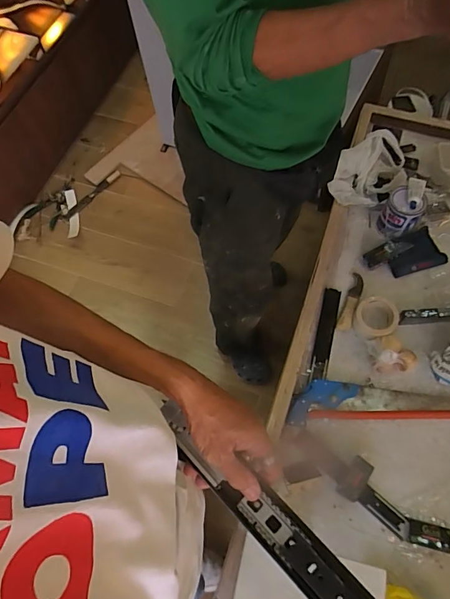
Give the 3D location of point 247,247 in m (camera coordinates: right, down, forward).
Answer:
(0.042, -0.099, 0.769)

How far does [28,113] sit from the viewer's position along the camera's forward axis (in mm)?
1430

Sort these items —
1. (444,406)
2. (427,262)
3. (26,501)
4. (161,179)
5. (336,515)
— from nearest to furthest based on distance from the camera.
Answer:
1. (26,501)
2. (336,515)
3. (444,406)
4. (427,262)
5. (161,179)

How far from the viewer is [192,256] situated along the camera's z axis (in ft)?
5.233

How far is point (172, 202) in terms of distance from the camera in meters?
1.657

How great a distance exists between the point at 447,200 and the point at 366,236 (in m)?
0.284

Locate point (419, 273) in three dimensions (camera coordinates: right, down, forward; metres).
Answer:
(0.556, -0.076, 1.156)

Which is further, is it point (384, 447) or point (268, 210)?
point (384, 447)

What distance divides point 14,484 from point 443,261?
1.241m

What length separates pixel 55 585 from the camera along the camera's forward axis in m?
0.221

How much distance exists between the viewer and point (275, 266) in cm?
157.2

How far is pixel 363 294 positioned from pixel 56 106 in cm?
136.0

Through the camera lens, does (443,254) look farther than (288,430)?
Yes

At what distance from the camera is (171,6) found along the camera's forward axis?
1.362ft

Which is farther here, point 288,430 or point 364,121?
point 364,121

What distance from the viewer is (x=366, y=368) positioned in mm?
1030

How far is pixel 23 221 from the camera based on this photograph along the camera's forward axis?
160.8 cm

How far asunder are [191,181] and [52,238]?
1064 millimetres

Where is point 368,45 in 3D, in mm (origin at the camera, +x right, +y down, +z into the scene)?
(158, -281, 446)

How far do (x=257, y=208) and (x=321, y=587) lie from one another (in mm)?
526

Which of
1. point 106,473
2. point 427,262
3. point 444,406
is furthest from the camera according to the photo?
point 427,262

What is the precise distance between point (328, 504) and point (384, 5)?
89.6cm

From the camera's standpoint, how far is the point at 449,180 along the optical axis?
1267 millimetres
